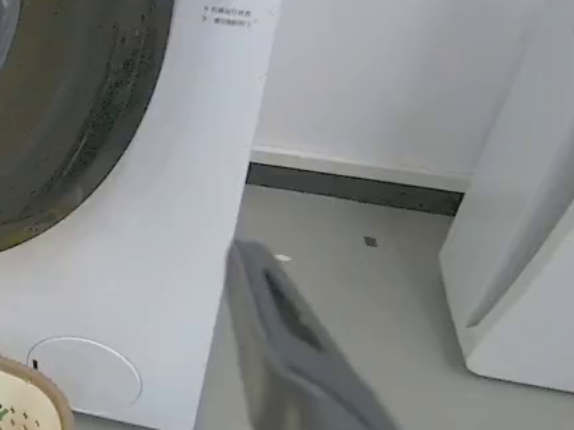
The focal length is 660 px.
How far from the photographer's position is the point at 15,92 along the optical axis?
1.348 ft

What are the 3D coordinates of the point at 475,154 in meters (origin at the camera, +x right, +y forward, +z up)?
(0.256, 1.045, 0.087)

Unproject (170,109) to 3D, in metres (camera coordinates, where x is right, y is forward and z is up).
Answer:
(-0.076, 0.434, 0.071)

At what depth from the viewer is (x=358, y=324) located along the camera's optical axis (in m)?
0.88

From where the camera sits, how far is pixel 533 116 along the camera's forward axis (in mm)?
756

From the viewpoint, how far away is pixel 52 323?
55.4cm

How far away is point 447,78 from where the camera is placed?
38.32 inches

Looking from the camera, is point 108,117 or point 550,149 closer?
point 108,117

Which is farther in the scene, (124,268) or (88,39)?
(124,268)

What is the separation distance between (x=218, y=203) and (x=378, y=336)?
0.45 metres

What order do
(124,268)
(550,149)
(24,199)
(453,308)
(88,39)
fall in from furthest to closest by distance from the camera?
(453,308)
(550,149)
(124,268)
(24,199)
(88,39)

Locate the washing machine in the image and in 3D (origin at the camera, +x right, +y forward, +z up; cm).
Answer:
[229, 136], at (-3.9, 44.6, 5.3)

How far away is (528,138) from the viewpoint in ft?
2.50

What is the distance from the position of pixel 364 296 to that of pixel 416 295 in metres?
0.07

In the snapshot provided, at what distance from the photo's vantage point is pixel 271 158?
3.411 ft

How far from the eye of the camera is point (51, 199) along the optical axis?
1.421 ft

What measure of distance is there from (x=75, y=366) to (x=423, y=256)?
57.9 cm

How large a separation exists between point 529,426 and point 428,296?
205 mm
